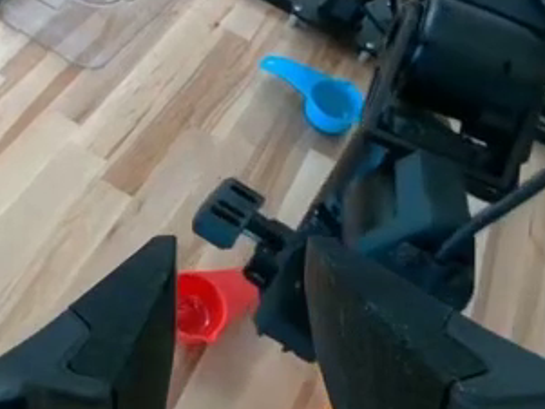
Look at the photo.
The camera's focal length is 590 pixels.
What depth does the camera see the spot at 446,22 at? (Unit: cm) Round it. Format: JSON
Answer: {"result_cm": 28}
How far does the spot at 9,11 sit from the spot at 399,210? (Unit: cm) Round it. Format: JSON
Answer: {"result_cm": 55}
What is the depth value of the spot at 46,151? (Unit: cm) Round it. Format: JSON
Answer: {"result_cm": 57}
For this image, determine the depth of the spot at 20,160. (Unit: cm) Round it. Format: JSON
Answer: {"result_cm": 55}
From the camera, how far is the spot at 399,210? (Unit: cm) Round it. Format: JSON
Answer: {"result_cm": 27}
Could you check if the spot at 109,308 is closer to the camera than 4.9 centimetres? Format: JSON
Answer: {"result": false}
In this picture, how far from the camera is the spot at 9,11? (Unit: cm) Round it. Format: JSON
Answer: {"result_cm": 63}
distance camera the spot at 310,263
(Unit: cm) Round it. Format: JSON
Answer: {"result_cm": 11}
